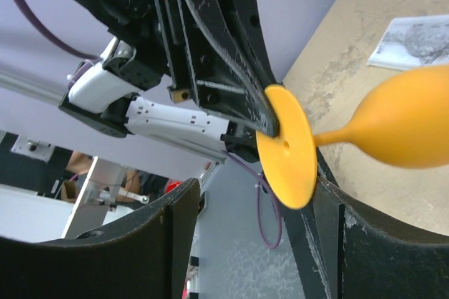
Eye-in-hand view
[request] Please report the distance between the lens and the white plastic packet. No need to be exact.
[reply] 351 mm
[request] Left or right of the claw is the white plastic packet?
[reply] right
